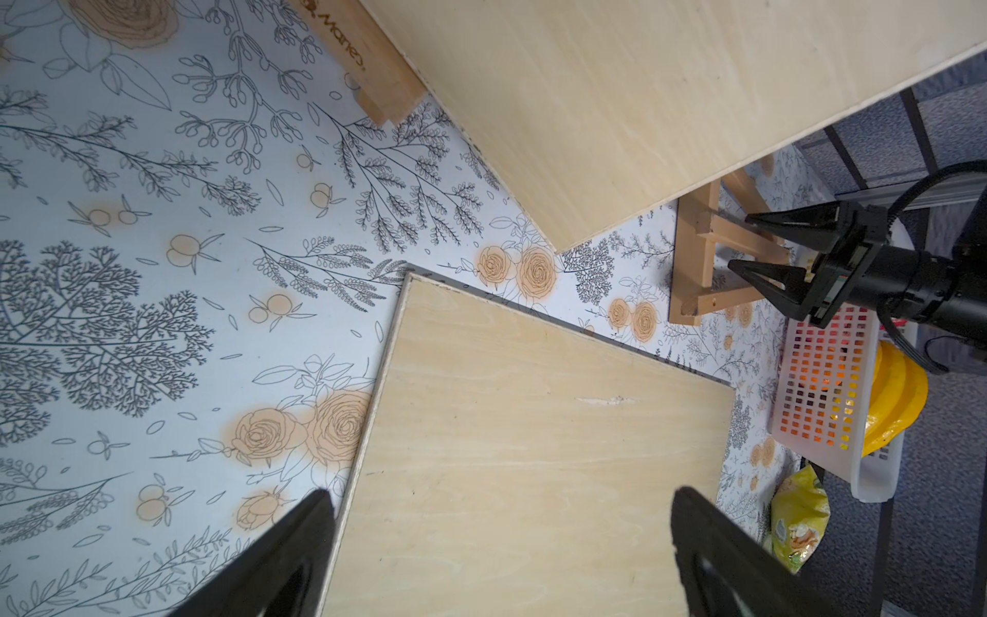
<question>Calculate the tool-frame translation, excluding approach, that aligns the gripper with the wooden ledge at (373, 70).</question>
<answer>left: 5.9cm and up: 10.7cm</answer>
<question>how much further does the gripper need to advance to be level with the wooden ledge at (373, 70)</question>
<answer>12.9cm</answer>
